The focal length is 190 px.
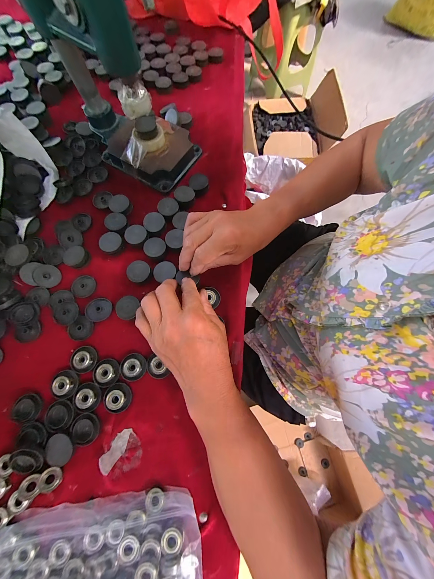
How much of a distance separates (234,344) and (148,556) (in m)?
0.222

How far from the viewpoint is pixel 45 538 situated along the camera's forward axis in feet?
0.639

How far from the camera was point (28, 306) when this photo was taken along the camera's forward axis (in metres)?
0.257

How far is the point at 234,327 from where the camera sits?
0.871ft

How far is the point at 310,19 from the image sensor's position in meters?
0.969

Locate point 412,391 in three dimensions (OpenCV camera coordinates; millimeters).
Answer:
(171, 89, 164)

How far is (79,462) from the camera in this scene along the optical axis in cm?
21.7

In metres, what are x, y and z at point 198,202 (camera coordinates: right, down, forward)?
(-0.032, -0.146, 0.316)

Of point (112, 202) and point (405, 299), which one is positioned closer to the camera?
point (405, 299)

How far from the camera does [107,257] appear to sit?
0.947 ft

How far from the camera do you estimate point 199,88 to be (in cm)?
39.4

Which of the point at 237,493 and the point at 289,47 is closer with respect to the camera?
the point at 237,493

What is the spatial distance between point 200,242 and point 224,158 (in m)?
0.218

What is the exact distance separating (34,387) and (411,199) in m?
0.481

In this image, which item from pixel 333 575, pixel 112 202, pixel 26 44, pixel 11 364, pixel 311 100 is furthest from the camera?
pixel 311 100

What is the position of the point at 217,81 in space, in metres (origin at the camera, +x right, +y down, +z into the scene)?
(0.002, -0.443, 0.399)

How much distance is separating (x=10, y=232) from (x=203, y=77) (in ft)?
1.550

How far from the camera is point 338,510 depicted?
66.9 centimetres

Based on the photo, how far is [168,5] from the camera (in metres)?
0.430

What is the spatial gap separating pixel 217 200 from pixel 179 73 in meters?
0.318

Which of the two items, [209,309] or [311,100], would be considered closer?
[209,309]

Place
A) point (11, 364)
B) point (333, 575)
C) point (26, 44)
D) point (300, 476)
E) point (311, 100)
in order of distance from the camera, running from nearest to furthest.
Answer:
point (333, 575) → point (11, 364) → point (26, 44) → point (300, 476) → point (311, 100)

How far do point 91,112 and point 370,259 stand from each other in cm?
47.0
